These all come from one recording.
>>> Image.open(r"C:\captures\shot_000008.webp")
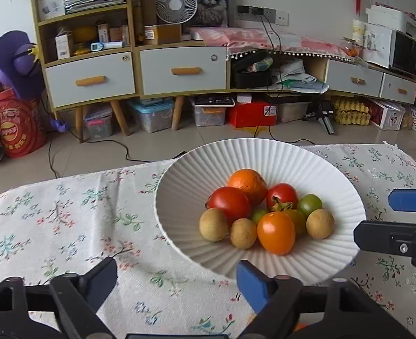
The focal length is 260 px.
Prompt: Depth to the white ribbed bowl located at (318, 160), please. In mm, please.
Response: About 300 millimetres

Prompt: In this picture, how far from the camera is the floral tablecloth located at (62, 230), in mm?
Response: About 252 millimetres

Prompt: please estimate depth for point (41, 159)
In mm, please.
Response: About 997 millimetres

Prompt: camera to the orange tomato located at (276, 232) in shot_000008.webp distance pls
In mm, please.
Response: About 203 millimetres

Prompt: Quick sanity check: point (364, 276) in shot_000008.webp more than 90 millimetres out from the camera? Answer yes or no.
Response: Yes

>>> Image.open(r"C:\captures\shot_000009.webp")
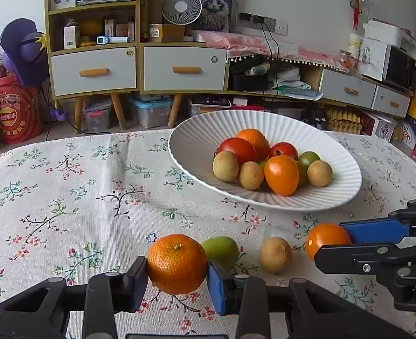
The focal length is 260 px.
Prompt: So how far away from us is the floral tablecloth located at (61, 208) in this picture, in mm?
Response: About 221 millimetres

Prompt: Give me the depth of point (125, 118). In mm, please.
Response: About 1168 millimetres

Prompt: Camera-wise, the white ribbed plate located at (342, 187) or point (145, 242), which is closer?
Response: Point (145, 242)

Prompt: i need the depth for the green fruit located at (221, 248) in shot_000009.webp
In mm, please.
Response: About 174 millimetres

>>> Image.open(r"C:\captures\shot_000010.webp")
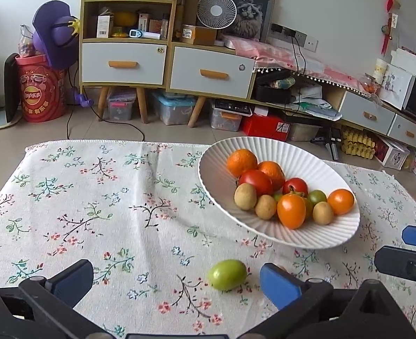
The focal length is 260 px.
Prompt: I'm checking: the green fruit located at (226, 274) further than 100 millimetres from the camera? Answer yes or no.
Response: Yes

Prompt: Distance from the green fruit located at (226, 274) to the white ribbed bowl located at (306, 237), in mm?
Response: About 100 millimetres

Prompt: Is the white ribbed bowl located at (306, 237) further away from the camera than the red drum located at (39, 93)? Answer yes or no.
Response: No

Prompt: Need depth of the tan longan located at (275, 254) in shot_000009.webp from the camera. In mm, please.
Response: About 179 millimetres

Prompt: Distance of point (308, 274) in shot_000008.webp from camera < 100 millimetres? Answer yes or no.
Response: No

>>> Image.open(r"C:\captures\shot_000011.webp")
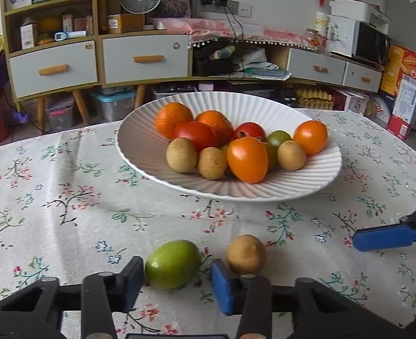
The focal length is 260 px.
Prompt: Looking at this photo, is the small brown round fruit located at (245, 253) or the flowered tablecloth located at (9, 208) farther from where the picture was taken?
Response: The flowered tablecloth

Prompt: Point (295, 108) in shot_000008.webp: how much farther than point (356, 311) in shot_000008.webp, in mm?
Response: About 1238 millimetres

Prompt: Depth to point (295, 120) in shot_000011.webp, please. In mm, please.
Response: About 290 millimetres

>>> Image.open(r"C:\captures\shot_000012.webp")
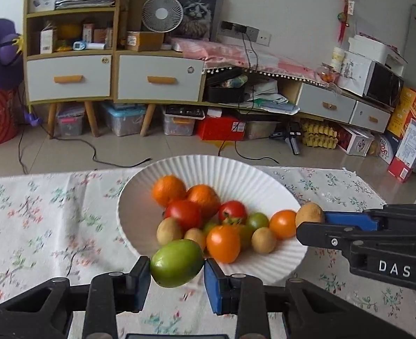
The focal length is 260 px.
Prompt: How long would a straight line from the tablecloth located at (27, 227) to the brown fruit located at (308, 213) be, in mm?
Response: About 300 millimetres

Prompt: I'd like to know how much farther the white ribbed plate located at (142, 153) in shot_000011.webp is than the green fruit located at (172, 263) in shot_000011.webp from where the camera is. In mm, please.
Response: About 81 millimetres

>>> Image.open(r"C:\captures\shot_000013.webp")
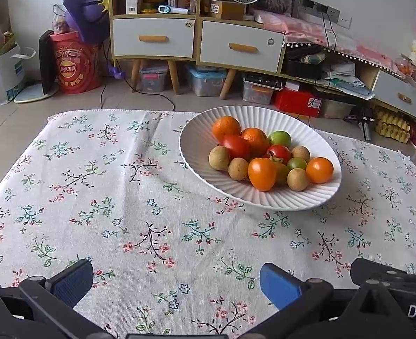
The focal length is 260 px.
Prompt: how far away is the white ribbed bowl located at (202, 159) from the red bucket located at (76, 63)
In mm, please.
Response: About 1163 millimetres

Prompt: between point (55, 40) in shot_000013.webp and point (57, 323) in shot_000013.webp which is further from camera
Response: Point (55, 40) in shot_000013.webp

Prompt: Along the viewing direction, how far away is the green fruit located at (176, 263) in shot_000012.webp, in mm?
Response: About 136 millimetres

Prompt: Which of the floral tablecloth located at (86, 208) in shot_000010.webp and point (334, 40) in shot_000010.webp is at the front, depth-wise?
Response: The floral tablecloth located at (86, 208) in shot_000010.webp

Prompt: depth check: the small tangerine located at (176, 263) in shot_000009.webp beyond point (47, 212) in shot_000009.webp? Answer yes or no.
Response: No

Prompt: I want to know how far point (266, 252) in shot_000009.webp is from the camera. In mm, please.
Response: About 183 millimetres

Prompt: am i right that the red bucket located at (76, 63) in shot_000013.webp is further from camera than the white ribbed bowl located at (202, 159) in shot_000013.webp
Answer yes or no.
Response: Yes

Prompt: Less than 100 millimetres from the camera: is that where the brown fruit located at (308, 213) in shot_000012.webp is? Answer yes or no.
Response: No

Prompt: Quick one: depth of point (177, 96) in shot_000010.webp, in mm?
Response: About 1235 millimetres

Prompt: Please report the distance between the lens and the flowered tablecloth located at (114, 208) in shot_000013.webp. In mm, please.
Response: About 275 millimetres

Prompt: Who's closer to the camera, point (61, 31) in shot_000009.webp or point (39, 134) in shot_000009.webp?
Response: Point (61, 31) in shot_000009.webp

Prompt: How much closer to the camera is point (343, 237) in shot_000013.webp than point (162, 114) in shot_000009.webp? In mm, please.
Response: 924 millimetres

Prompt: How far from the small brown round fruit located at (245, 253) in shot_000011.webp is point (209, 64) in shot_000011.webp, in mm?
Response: About 1101 millimetres

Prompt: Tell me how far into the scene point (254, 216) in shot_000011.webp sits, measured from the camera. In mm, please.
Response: About 208 millimetres

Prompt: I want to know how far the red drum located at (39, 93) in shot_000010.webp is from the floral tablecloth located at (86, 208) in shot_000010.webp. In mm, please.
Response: About 1082 millimetres

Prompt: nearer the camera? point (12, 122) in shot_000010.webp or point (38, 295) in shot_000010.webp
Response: Point (38, 295) in shot_000010.webp

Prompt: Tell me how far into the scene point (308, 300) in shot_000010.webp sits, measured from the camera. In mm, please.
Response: About 79 millimetres

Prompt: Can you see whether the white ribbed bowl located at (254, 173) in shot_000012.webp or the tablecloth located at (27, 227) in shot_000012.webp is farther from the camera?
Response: The white ribbed bowl

